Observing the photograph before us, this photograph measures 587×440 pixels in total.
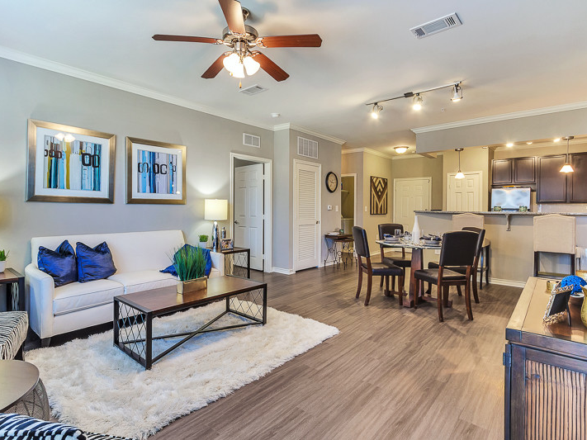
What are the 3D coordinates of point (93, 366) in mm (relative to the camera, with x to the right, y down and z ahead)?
(-1470, 1080, 2294)

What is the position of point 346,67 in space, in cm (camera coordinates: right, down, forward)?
(57, -166, 351)

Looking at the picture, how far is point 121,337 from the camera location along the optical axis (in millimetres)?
2810

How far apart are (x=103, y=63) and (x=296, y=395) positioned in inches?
145

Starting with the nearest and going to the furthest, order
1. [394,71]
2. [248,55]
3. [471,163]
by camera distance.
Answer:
1. [248,55]
2. [394,71]
3. [471,163]

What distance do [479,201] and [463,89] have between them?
12.3ft

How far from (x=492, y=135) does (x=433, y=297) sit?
3.06 metres

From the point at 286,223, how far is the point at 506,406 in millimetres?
4814

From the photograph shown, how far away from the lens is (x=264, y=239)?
6.12 m

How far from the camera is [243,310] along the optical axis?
367 centimetres

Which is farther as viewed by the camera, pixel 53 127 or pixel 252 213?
pixel 252 213

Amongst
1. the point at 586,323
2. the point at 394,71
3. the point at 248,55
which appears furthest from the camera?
the point at 394,71

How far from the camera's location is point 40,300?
2.64m

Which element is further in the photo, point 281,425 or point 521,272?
point 521,272

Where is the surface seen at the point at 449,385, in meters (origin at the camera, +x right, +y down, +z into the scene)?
(1.07, 1.14, 2.25)

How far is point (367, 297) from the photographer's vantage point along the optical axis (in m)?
4.02

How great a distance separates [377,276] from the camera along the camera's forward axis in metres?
5.77

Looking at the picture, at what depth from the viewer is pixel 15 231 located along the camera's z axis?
3115 millimetres

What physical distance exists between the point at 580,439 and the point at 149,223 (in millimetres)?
4276

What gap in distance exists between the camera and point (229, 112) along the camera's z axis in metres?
5.09

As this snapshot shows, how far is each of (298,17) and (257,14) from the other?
0.33 m

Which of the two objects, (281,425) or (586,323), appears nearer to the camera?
(586,323)

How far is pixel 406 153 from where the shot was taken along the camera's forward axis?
895 centimetres
